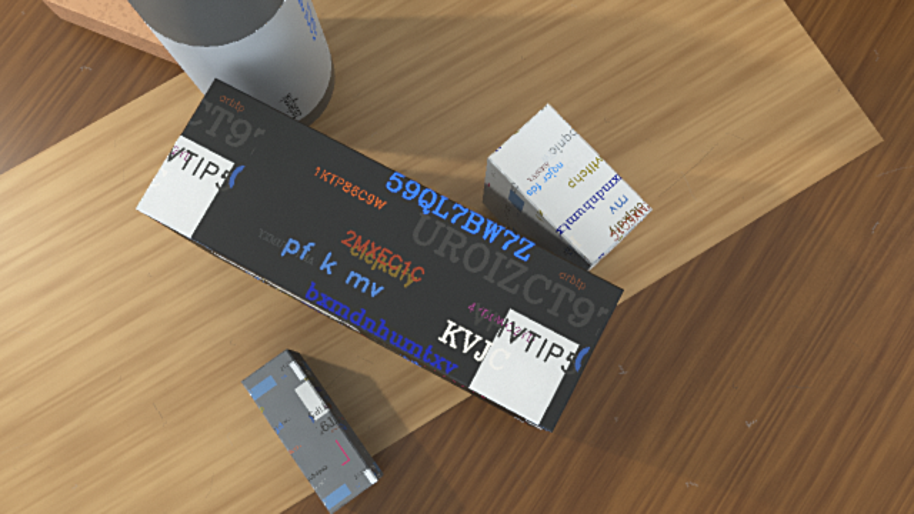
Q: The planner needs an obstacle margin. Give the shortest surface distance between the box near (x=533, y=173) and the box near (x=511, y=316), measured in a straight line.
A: Around 0.7 centimetres.
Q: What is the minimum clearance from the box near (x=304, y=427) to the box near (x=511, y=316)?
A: Around 2.2 centimetres.
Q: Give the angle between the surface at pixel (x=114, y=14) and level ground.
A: Around 0°.
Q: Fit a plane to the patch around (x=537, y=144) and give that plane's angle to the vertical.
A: Around 90°.
